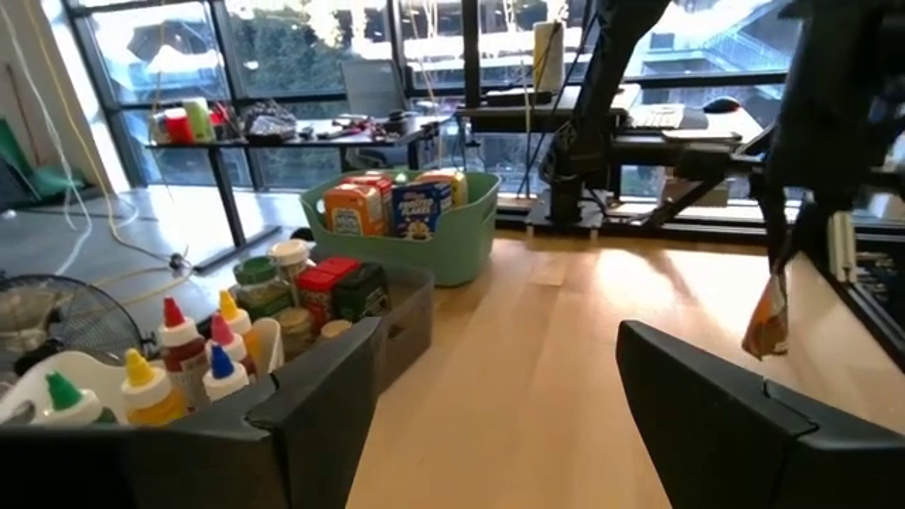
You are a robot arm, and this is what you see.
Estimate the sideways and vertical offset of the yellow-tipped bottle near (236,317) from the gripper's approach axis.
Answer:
20 cm left, 13 cm down
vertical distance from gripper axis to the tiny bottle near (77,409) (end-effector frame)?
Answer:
14 cm down
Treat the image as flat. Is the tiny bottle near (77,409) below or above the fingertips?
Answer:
below
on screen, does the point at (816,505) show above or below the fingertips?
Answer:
below
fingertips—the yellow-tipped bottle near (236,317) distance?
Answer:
35 cm
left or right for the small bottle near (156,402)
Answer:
left
